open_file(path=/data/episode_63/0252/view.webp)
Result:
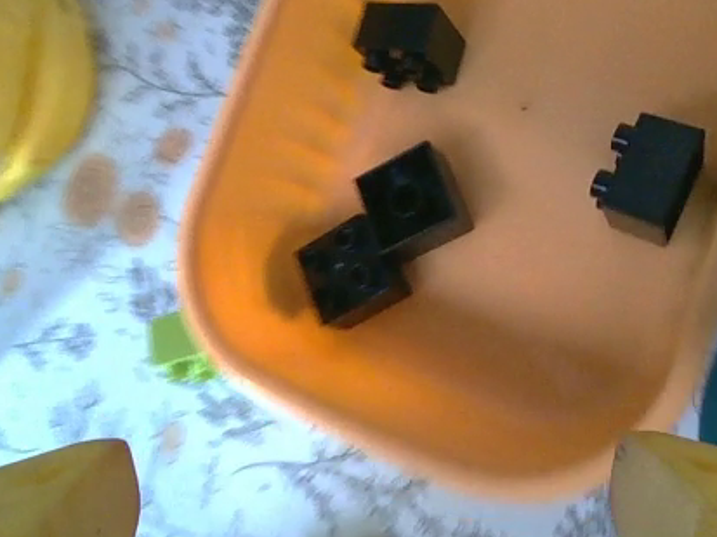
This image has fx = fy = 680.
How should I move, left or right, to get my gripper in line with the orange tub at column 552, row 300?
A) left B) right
B
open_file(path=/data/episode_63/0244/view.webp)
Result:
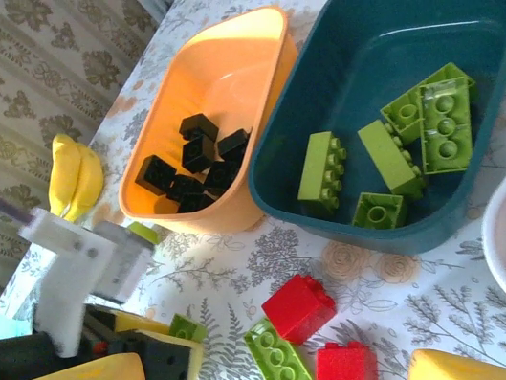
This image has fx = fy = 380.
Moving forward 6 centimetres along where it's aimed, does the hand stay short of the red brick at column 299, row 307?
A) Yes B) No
A
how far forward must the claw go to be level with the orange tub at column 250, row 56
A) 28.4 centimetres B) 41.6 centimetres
B
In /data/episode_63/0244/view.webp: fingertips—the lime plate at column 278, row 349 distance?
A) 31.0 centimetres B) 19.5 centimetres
B
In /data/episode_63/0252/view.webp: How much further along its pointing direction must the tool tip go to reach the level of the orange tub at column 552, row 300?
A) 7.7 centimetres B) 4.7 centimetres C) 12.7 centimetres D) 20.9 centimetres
C
